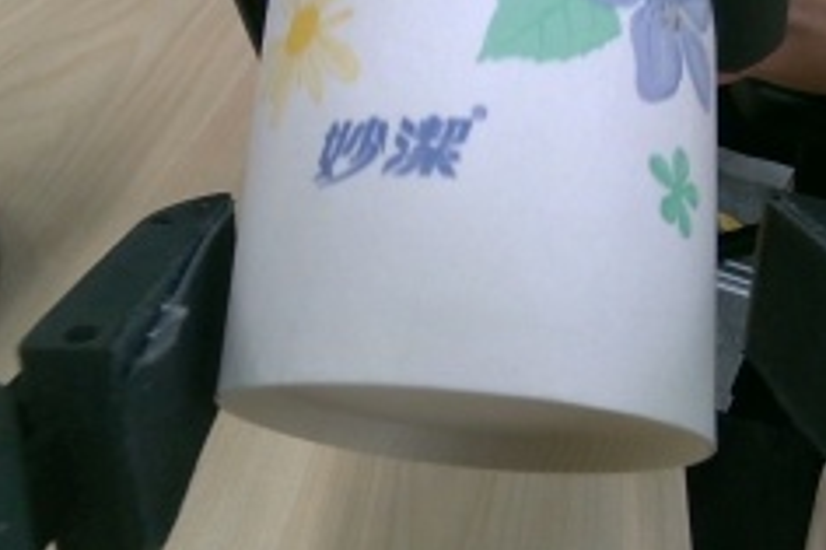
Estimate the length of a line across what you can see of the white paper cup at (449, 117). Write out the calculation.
Real span ~ 4.6 cm
Endpoints: (258, 115), (713, 122)
Span in pixels = sqrt((713 - 258)**2 + (122 - 115)**2) = 455 px
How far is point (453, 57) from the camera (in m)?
0.068
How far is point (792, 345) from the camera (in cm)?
9.2
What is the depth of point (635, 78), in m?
0.070
